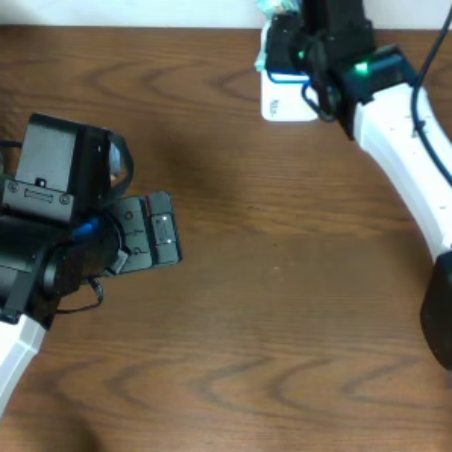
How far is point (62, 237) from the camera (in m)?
0.457
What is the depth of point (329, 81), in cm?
66.1
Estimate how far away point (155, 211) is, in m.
0.624
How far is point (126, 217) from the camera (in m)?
0.602
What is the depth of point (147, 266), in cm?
60.4
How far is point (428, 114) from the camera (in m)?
0.621
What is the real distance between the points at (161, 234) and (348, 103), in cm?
21.4
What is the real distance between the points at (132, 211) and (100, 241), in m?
0.057
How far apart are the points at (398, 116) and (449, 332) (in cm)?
19.8
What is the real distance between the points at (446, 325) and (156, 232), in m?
0.263
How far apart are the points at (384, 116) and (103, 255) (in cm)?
27.7
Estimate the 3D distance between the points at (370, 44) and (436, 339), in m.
0.300
